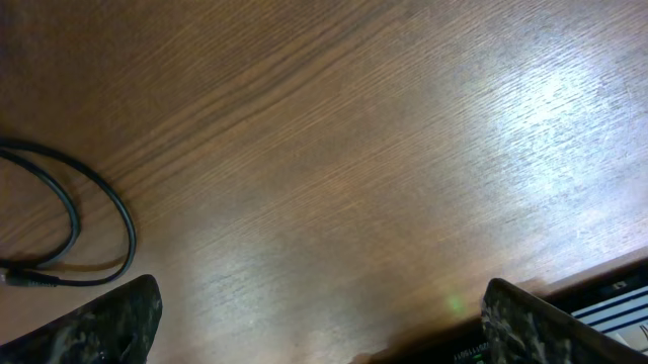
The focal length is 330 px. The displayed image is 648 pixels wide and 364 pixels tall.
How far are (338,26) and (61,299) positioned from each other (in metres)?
0.364

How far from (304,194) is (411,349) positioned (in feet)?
0.794

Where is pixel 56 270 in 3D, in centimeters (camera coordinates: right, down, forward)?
(-24.7, 8.4, 30.4)

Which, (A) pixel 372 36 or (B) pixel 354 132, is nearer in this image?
(A) pixel 372 36

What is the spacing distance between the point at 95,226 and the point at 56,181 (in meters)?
0.048

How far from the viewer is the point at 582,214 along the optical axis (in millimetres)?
282

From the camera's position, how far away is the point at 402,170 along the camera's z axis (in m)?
0.257

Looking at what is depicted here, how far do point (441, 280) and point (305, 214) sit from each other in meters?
0.154

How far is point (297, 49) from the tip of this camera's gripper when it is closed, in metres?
0.168

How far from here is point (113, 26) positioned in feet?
0.666

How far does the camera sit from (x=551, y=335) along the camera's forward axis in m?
0.068

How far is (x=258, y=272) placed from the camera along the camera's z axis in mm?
309

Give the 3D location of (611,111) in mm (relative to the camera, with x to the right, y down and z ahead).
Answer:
(210, -50, 236)

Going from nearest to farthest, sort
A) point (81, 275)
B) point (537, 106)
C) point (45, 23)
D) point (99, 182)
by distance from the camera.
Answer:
point (45, 23) → point (537, 106) → point (99, 182) → point (81, 275)

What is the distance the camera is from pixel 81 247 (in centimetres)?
29.0

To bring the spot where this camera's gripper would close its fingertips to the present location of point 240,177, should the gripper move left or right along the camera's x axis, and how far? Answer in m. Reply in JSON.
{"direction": "left", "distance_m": 0.063}

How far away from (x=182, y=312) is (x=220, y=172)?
0.176 m

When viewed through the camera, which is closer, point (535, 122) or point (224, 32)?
point (224, 32)

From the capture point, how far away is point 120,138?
0.240m

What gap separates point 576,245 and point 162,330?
0.421 meters

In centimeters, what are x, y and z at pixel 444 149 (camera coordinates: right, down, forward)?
(9.4, -2.4, 24.9)

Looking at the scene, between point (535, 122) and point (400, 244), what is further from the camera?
point (400, 244)

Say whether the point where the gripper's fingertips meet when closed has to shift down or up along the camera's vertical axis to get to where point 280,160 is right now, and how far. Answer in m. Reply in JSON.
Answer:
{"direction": "up", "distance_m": 0.050}

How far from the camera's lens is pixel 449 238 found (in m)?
0.292

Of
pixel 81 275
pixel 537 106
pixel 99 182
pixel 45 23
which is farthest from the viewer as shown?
pixel 81 275

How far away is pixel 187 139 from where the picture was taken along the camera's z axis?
0.790 ft

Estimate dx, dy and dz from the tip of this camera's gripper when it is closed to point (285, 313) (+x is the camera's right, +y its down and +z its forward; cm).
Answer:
(-3.7, 10.3, 24.4)
